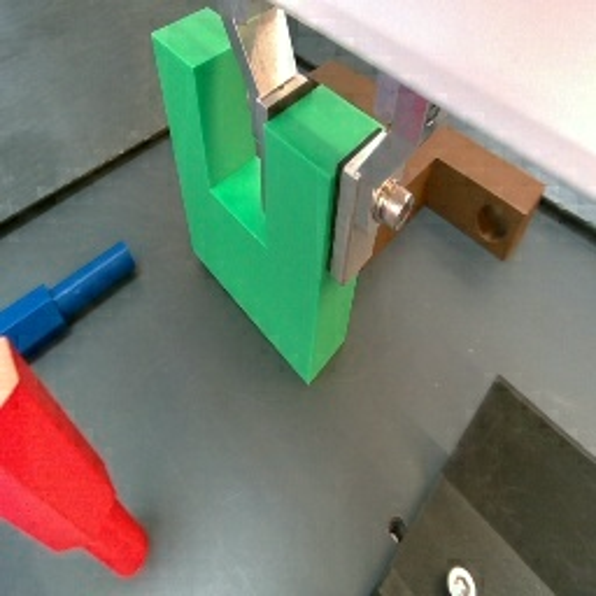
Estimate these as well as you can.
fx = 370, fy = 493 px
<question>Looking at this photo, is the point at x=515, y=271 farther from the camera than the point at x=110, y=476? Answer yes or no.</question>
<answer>Yes.</answer>
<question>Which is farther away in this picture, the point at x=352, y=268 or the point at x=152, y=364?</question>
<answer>The point at x=152, y=364.</answer>
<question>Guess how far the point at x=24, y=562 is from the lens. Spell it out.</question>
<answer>Fifteen centimetres.</answer>
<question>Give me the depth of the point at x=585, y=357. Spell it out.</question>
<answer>Twenty centimetres.</answer>
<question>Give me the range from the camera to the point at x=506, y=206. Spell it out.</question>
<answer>Twenty-one centimetres.</answer>
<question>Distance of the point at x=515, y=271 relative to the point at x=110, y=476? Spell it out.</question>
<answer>Twenty-four centimetres.</answer>
